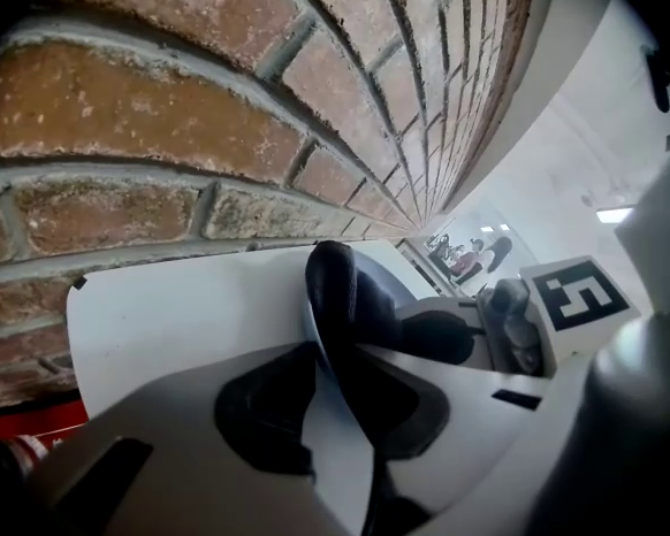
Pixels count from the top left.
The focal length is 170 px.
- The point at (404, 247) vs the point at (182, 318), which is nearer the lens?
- The point at (182, 318)
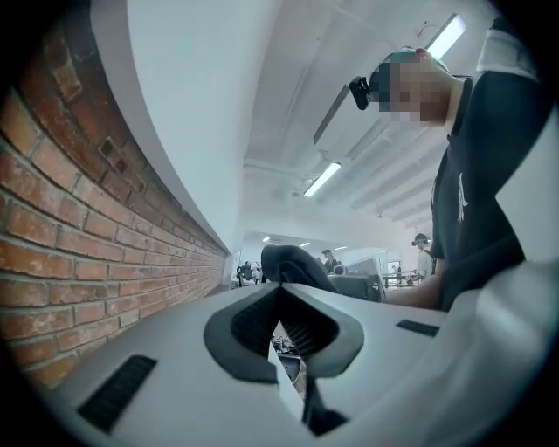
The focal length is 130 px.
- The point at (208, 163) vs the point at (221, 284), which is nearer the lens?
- The point at (208, 163)
